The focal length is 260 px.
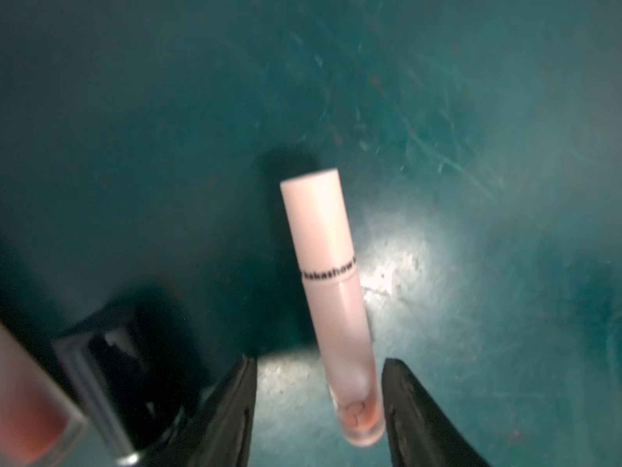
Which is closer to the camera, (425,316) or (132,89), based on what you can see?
(132,89)

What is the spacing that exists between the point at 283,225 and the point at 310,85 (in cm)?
4.4

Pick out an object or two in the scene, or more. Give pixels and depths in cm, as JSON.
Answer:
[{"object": "peach-pink lipstick", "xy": [326, 283], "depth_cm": 8.0}]

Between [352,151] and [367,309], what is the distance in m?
0.057

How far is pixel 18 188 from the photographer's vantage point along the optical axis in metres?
0.077

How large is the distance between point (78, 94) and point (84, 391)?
78mm

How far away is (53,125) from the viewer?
7.5 centimetres

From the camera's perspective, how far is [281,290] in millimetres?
96

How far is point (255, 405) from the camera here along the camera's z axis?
0.343 ft

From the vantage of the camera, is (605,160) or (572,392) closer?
(605,160)

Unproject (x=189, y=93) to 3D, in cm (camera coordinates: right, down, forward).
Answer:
(-3.6, -3.9, 7.8)

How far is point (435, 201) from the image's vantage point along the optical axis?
3.90 inches

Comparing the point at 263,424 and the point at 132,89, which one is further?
the point at 263,424

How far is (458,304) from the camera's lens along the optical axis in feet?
0.364

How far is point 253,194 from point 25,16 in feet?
0.233

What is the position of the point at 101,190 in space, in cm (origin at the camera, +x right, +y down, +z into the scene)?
(-6.3, -1.2, 8.0)

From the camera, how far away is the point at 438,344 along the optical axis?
0.372 feet

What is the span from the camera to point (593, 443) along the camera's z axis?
14.6 centimetres
